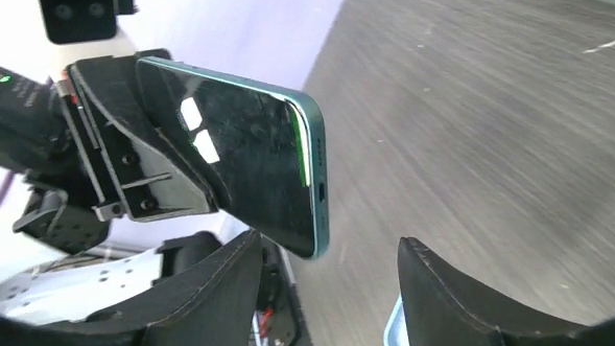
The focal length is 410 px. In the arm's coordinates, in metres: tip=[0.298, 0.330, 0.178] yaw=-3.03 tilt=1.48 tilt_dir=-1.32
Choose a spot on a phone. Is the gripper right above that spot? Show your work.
Phone: pixel (256, 131)
Going straight down, the gripper lands at: (573, 309)
Gap right in the image ≈ -0.007 m
Gap up in the image ≈ 0.044 m
Image right, in the arm's axes = (cos(yaw), sin(yaw)) = (cos(-3.03), sin(-3.03)) = (-0.994, -0.111)
Image up, in the arm's axes = (-sin(yaw), cos(yaw)) = (0.111, -0.994)
Move = gap right × image right + gap up × image up = -0.007 × (-0.994, -0.111) + 0.044 × (0.111, -0.994) = (0.012, -0.043) m
Target = tip + move = (0.298, 0.330) + (0.012, -0.043) = (0.310, 0.287) m
Distance to move = √(0.012² + (-0.043)²) = 0.045 m
Lined up (within 0.02 m)? 0.045 ≥ 0.02, so no
